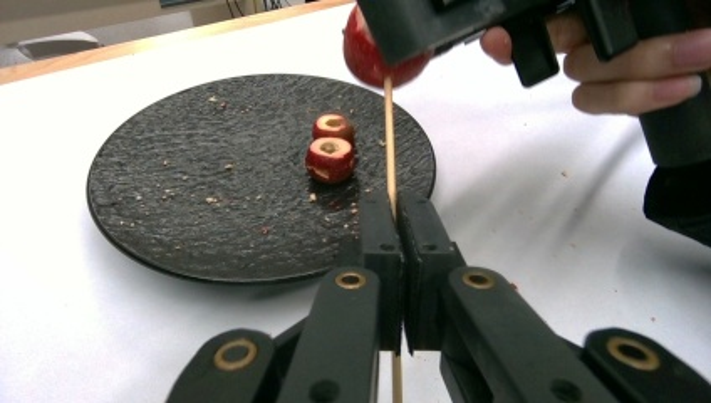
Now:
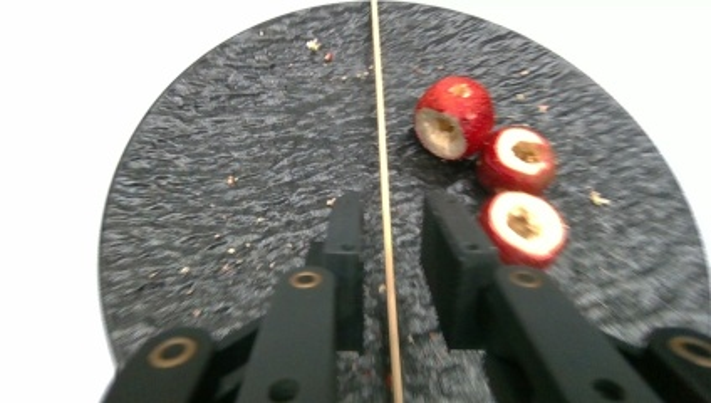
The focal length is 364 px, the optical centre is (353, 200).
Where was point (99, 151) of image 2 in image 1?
[79, 172]
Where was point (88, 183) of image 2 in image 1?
[72, 187]
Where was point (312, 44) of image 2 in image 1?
[212, 99]
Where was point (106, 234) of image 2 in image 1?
[92, 184]
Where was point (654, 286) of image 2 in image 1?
[409, 169]
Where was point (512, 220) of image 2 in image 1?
[324, 149]
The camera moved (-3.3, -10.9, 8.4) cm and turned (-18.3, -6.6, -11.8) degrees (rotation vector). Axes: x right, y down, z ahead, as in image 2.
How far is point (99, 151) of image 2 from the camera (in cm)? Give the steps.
Match in image 1: (79, 172)
Lens distortion: small
Corrected for the turn = (79, 172) rotated by (18.3, 6.6, 11.8) degrees = (140, 1)
Disparity in y = 1 - 151 = -150 px
Pixels from centre = 1 - 200 = -199 px
Depth = (focal length × move down - pixels from centre × move ahead) / disparity = (364 × (-10.9) - (-199) × 8.4) / (-150) = (-3967.6 - (-1671.6)) / (-150) = -2296 / (-150) = 15.3 cm
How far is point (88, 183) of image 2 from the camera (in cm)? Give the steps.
Match in image 1: (72, 187)
Lens distortion: small
Corrected for the turn = (72, 187) rotated by (18.3, 6.6, 11.8) degrees = (133, 16)
Disparity in y = 16 - 183 = -167 px
Pixels from centre = 16 - 200 = -184 px
Depth = (focal length × move down - pixels from centre × move ahead) / disparity = (364 × (-10.9) - (-184) × 8.4) / (-167) = (-3967.6 - (-1545.6)) / (-167) = -2422 / (-167) = 14.5 cm
